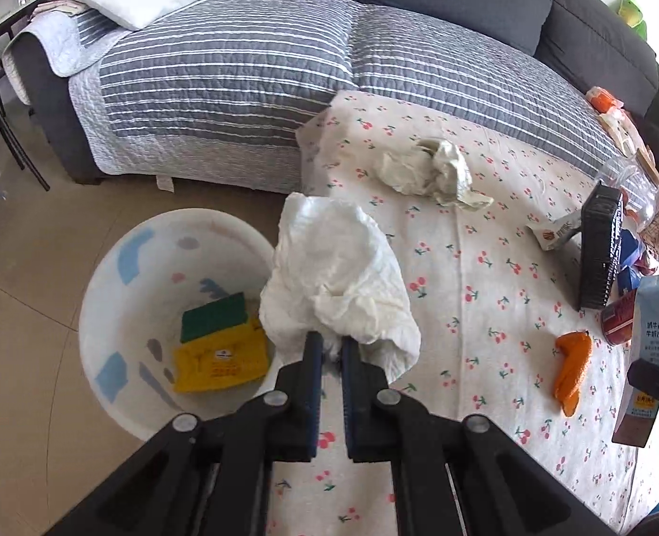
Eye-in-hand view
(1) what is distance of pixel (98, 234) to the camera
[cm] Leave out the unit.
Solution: 54.8
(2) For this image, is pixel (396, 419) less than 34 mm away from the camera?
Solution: No
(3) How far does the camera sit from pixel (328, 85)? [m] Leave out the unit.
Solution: 0.345
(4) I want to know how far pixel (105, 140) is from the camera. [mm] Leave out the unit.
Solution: 427
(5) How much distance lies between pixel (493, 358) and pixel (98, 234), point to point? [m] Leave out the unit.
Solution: 0.794
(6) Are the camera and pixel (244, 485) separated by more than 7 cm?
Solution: No
